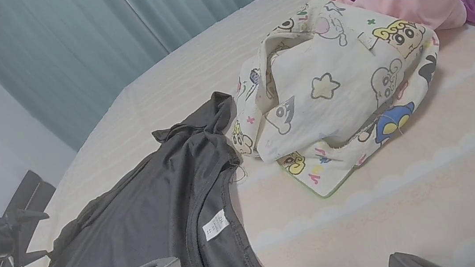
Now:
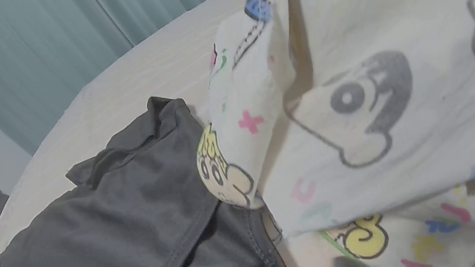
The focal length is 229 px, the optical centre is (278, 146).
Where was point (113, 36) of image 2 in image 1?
[149, 42]
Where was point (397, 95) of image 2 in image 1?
[291, 111]
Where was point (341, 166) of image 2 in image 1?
[279, 134]
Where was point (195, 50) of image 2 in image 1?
[226, 67]
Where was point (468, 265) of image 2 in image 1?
[337, 179]
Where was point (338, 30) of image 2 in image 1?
[281, 86]
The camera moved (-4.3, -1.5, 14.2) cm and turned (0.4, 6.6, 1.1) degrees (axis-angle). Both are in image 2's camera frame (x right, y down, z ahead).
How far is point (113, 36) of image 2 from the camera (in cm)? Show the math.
Match in image 1: (149, 42)
Lens distortion: too large to triangulate
Depth by eye: about 119.7 cm
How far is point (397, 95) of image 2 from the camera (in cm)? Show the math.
Match in image 1: (291, 111)
Lens distortion: too large to triangulate
Depth by eye: about 5.5 cm
